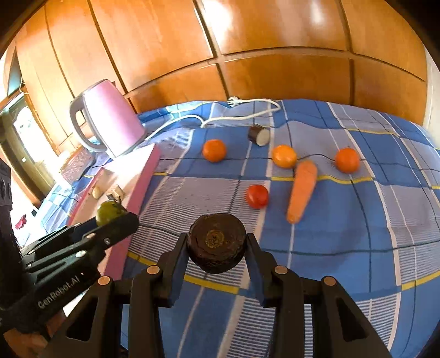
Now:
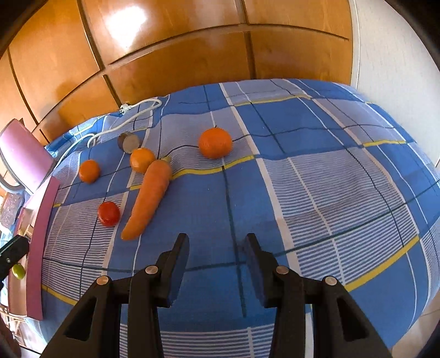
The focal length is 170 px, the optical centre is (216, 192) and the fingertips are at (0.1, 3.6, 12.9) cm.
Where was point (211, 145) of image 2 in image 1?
[347, 162]
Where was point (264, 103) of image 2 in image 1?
[368, 133]
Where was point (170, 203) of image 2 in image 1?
[317, 200]
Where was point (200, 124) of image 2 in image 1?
[323, 138]
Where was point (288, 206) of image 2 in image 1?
[393, 220]
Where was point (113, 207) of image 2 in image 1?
[265, 192]
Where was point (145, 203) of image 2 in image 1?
[305, 195]
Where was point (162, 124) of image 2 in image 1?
[290, 128]
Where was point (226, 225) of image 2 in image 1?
[363, 225]
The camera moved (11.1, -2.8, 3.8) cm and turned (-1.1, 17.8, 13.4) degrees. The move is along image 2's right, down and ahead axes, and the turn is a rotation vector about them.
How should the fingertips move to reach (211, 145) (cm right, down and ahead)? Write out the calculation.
Match in image 1: (347, 162)
Lens distortion: too large to triangulate
Depth by eye ≈ 18.4 cm
Right of the camera = (x - centre x) × depth / focal length = (211 - 216) × 18.4 / 170 = -0.5 cm
Down from the camera = (y - centre y) × depth / focal length = (145 - 192) × 18.4 / 170 = -5.1 cm
Offset = (right, down, depth) - fingertips = (-0.5, -5.1, 18.4) - (0.1, 3.6, 12.9) = (-0.6, -8.7, 5.5) cm
Between the fingers? no
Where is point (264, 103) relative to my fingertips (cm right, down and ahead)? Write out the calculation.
Match in image 1: (368, 133)
Lens distortion: too large to triangulate
Depth by eye ≈ 27.2 cm
Right of the camera ≈ 8.9 cm
Down from the camera ≈ -16.2 cm
Offset = (right, down, depth) - fingertips = (8.9, -16.2, 27.2) - (0.1, 3.6, 12.9) = (8.8, -19.8, 14.3) cm
Between the fingers? no
